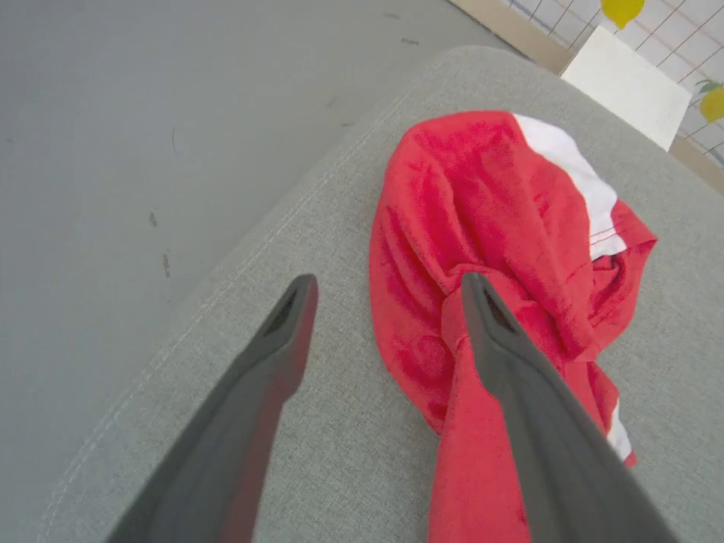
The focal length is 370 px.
Let me check the distance from point (x=398, y=303) to the floor at (x=44, y=150).
a) 15 in
b) 99 in
c) 28 in
d) 53 in
c

Between the floor at (x=44, y=150) and point (x=517, y=211), which is at greater depth?
a) the floor at (x=44, y=150)
b) point (x=517, y=211)
a

point (x=49, y=53) vs point (x=495, y=97), which is further away
a) point (x=495, y=97)
b) point (x=49, y=53)
b

I need to know: is point (x=8, y=203) nearer the camera than point (x=516, y=166) is?
a) Yes
b) No
b

